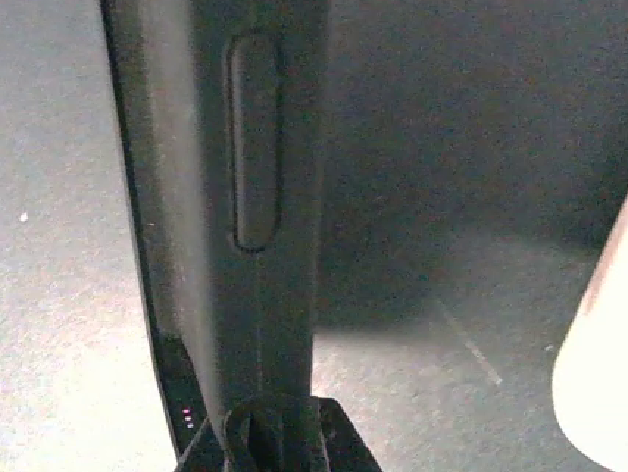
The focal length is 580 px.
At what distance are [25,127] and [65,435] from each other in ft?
0.325

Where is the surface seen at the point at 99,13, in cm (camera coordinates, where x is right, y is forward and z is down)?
(-5.6, 14.5, -5.8)

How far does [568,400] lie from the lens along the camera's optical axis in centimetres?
12.3

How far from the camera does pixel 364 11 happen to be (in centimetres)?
12.5

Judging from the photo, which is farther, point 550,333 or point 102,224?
point 102,224

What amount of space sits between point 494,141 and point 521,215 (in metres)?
0.016

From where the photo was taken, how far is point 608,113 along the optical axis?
11.5 cm

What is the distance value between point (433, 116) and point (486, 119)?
0.035 feet

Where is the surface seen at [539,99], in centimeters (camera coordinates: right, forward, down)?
(4.4, 11.8, -2.7)

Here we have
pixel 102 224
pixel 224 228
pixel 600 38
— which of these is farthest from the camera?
pixel 102 224

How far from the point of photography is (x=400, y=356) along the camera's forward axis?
0.138 meters

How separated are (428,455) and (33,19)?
155 millimetres

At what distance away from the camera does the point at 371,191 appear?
132 millimetres

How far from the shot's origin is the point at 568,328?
125 millimetres

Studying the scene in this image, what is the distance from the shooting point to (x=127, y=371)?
0.545 ft

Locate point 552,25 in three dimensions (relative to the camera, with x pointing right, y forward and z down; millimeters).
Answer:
(46, 115, -41)

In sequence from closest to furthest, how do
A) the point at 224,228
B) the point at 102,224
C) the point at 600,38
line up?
the point at 224,228
the point at 600,38
the point at 102,224

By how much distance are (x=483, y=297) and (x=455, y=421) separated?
3.1cm

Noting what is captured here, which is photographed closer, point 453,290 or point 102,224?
point 453,290

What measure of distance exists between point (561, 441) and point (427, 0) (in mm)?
99

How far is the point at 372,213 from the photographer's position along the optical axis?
0.133 meters

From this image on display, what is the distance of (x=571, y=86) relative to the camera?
0.116 metres
